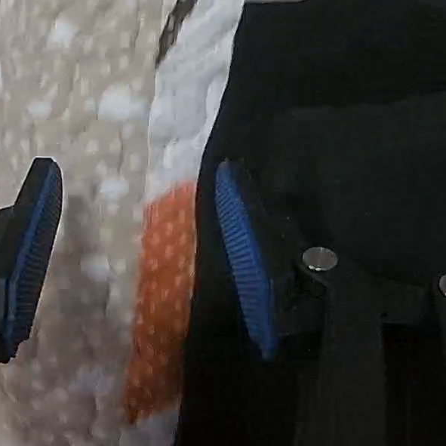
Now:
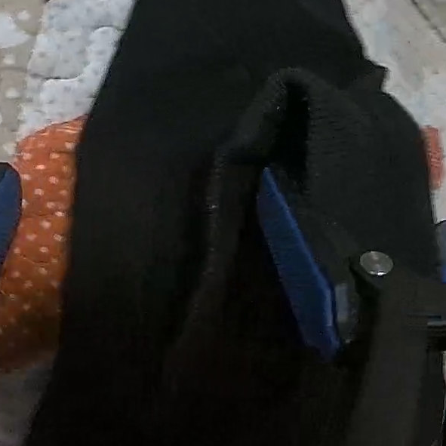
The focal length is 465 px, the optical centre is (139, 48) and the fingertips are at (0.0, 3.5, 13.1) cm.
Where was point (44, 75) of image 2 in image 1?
[165, 138]
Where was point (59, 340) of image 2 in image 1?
[185, 384]
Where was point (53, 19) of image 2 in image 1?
[165, 82]
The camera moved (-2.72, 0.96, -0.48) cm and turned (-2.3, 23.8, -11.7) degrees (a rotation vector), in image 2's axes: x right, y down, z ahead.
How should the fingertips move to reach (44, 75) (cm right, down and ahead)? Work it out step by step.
Same point in image 1: (165, 138)
Lens distortion: small
With the camera's turn undone = (165, 138) rotated by (2.3, -23.8, 11.7) degrees = (-53, 107)
Parallax in x = -53 - 44 = -97 px
Pixels from centre = -53 - 139 = -192 px
Depth = (focal length * move right - pixels from centre * move ahead) / parallax = (465 * (-2.72) - (-192) * (-0.48)) / (-97) = (-1264.8 - 92.16) / (-97) = -1356.96 / (-97) = 14.0 cm
Right of the camera = (x - centre x) * depth / focal length = (44 - 139) * 14.0 / 465 = -2.9 cm
Down from the camera = (y - centre y) * depth / focal length = (75 - 48) * 14.0 / 465 = 0.8 cm
From the fingertips = (right, down, depth) - fingertips = (-2.9, 0.8, 14.0) - (0.0, 3.5, 13.1) = (-2.9, -2.7, 0.9) cm
If I closed now, would that point be between the fingertips? no
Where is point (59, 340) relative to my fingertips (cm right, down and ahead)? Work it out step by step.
Same point in image 1: (185, 384)
Lens distortion: too large to triangulate
Depth ~ 11.5 cm
Right of the camera ~ -2.4 cm
Down from the camera ~ 8.6 cm
From the fingertips = (right, down, depth) - fingertips = (-2.4, 8.6, 11.5) - (0.0, 3.5, 13.1) = (-2.4, 5.1, -1.6) cm
If I closed now, would that point be between the fingertips? no
